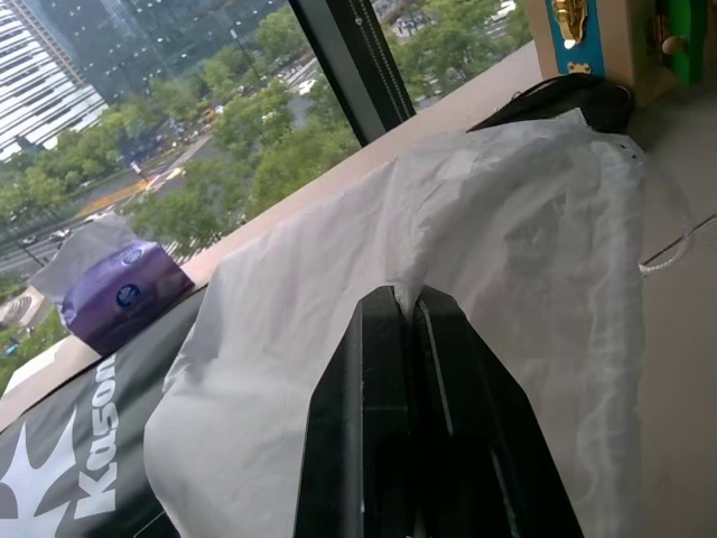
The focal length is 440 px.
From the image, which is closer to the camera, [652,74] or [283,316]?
[283,316]

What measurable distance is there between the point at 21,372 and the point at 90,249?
214 millimetres

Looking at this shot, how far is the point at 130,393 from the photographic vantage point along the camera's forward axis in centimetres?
34.2

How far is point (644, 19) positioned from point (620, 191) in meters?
0.308

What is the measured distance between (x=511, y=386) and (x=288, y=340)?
0.113 metres

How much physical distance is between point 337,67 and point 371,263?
0.847 m

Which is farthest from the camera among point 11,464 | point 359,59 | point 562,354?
point 359,59

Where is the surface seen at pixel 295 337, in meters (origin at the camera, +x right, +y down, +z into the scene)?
(-0.024, 0.025, 0.166)

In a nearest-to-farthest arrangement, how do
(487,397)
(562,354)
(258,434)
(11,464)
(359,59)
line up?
(487,397), (562,354), (258,434), (11,464), (359,59)

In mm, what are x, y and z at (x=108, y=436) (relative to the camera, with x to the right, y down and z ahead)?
(-179, 117, 309)

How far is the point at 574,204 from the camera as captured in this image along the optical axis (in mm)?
112

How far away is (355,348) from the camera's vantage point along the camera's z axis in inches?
2.83

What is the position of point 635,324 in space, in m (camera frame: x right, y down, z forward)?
(0.058, 0.011, 0.092)

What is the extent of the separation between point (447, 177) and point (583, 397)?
65mm

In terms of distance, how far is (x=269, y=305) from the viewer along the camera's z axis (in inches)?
7.40

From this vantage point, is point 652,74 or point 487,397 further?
point 652,74

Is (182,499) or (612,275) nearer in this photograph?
(612,275)

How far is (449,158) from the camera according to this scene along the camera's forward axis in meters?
0.133

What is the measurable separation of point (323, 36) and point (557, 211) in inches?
33.76

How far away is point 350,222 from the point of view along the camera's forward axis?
164 mm

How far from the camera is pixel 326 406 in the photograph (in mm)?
65

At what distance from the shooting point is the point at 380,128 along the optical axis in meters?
0.894

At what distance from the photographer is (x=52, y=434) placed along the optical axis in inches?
13.47
